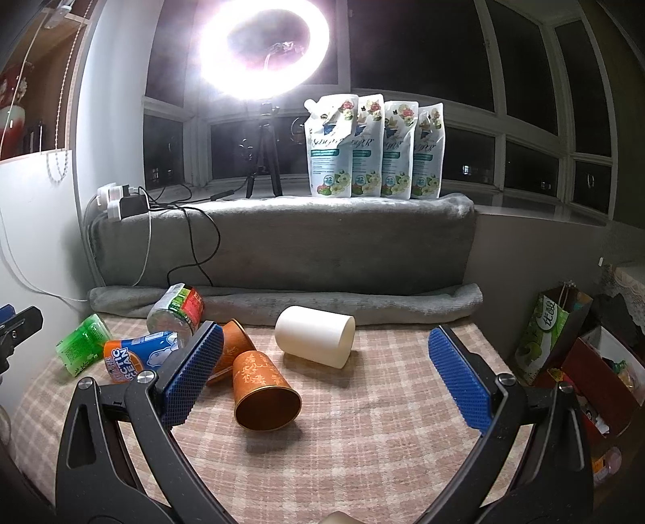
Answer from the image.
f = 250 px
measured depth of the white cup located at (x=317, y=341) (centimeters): 29.8
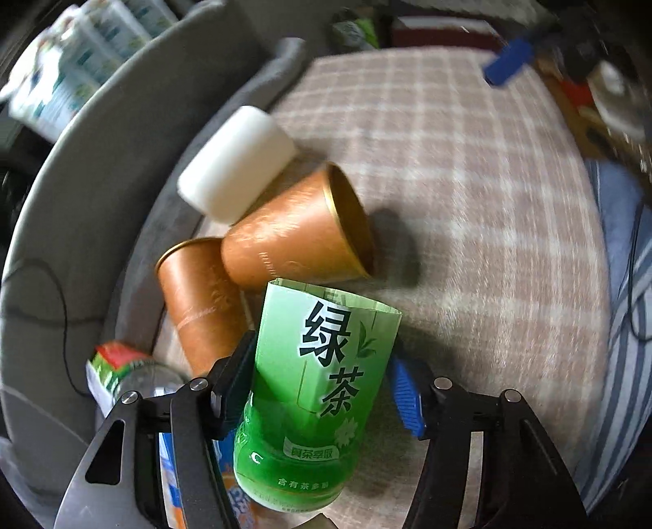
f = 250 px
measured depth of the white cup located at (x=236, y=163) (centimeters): 17.2
